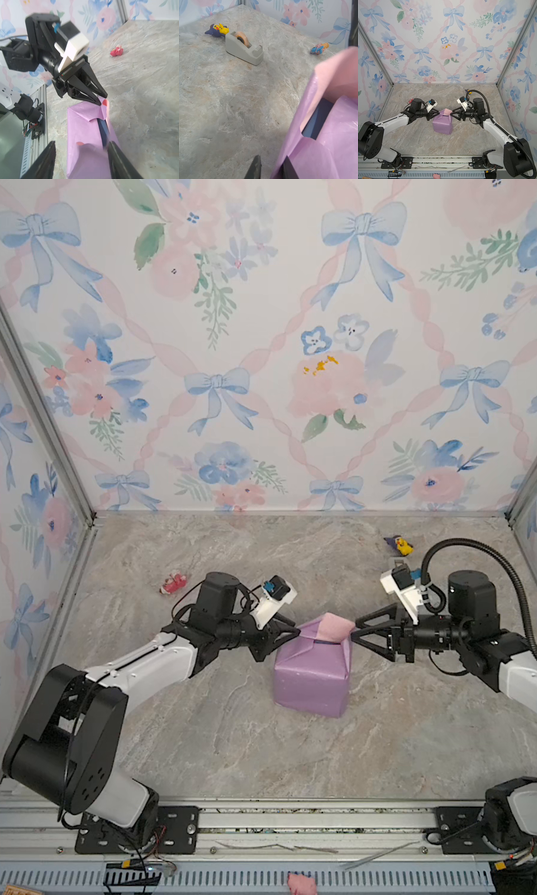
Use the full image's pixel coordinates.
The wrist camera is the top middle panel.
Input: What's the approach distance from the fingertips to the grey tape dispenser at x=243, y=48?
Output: 30.0 cm
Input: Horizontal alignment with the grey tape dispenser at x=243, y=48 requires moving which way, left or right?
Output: left
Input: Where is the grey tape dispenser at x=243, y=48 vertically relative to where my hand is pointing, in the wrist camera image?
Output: up by 5.9 cm
